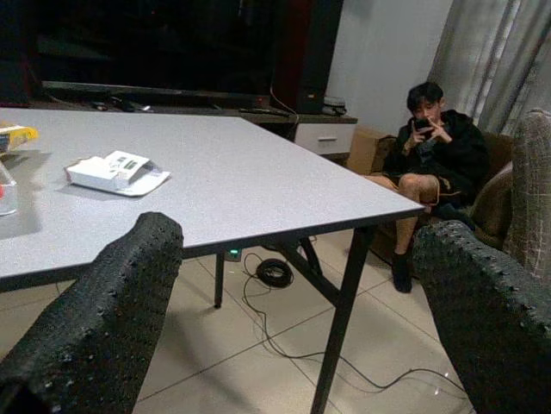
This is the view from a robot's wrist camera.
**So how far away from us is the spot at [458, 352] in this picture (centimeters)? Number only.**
8.2

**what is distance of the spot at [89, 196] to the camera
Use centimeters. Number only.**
43.6

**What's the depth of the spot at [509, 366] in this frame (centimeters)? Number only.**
6.6

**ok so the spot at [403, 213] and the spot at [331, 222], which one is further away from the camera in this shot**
spot at [403, 213]

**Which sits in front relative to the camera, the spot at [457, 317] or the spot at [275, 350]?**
spot at [457, 317]

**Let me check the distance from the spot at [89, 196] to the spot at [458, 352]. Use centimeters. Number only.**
45.2

